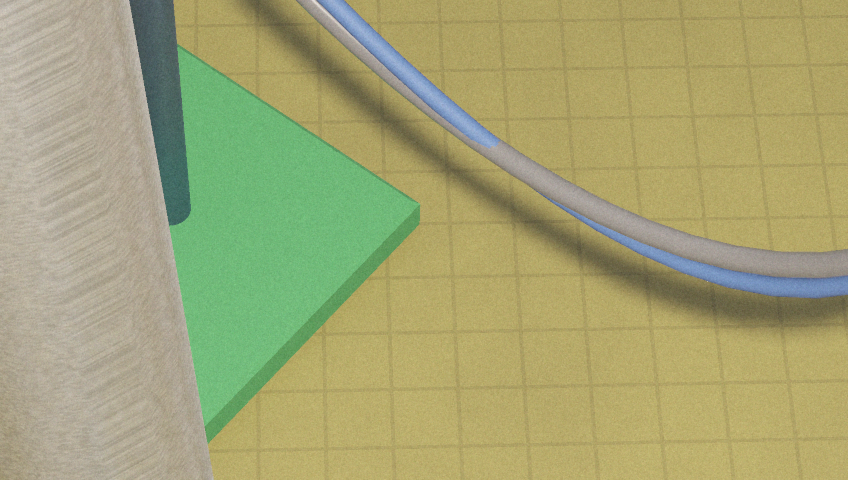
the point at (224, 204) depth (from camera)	0.832 metres
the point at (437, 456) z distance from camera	0.802 metres
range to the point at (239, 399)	0.802 metres
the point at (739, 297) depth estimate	0.836 metres
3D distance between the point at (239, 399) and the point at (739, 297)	0.156 metres
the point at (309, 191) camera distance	0.836 metres
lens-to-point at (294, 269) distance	0.820 metres
